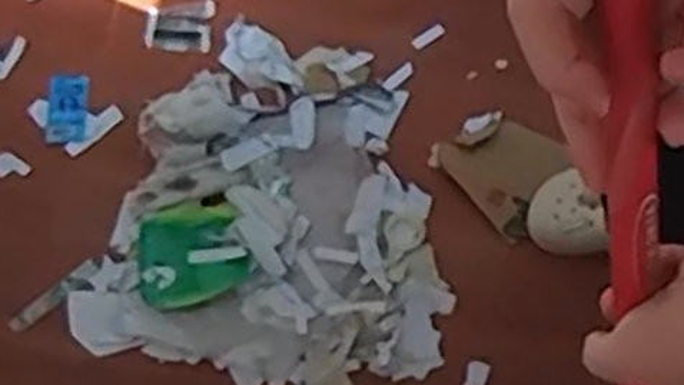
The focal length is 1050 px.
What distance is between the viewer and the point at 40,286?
4.425 feet

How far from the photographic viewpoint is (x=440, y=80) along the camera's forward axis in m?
1.38

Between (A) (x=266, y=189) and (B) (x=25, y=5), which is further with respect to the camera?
(B) (x=25, y=5)

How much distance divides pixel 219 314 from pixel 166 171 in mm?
192

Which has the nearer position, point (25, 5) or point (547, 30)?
point (547, 30)

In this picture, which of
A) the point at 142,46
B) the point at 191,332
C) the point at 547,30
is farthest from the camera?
the point at 142,46

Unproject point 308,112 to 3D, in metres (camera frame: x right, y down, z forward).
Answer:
(-0.043, -0.103, 1.371)

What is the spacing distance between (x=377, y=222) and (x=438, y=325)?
0.15 metres

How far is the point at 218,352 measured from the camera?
1292 millimetres

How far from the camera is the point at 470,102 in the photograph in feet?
4.49

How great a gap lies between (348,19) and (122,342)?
51.3 centimetres

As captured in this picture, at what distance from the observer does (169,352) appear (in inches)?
51.30

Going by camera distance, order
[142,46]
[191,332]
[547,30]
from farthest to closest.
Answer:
[142,46] > [191,332] > [547,30]

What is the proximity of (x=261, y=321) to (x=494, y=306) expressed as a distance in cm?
28.4

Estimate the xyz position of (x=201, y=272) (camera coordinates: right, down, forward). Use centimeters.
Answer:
(-17.2, 9.8, 131.4)

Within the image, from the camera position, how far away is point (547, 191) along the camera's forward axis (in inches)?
50.73

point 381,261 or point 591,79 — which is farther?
point 381,261

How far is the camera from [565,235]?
4.133 feet

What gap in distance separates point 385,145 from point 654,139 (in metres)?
0.93

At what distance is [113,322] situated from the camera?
4.311 ft

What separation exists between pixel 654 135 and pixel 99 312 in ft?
3.29

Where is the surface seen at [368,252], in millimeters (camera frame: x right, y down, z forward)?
(33, 75, 1311)

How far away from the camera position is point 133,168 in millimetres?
1396
